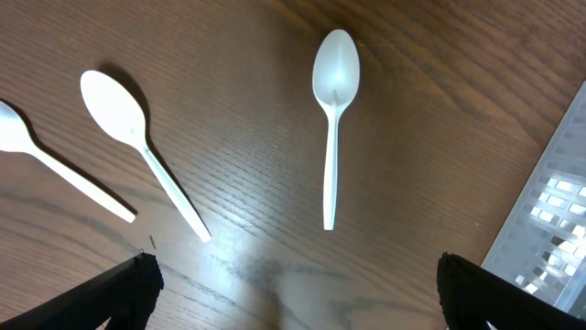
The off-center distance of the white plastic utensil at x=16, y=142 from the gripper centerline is 23.6 centimeters to the left.
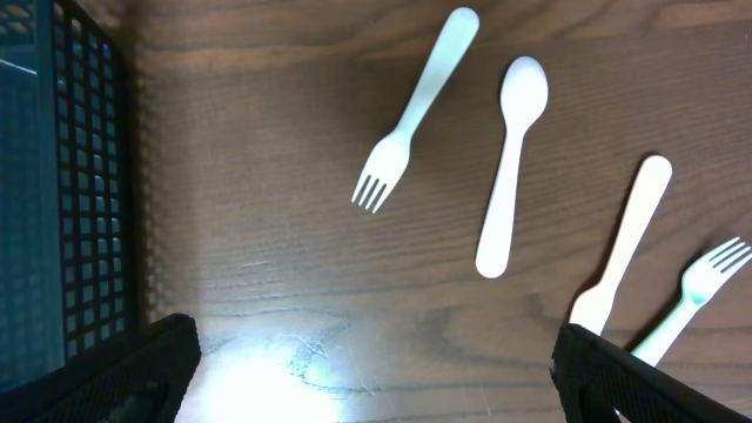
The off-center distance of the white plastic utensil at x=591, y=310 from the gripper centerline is 15.4 centimeters to the right.
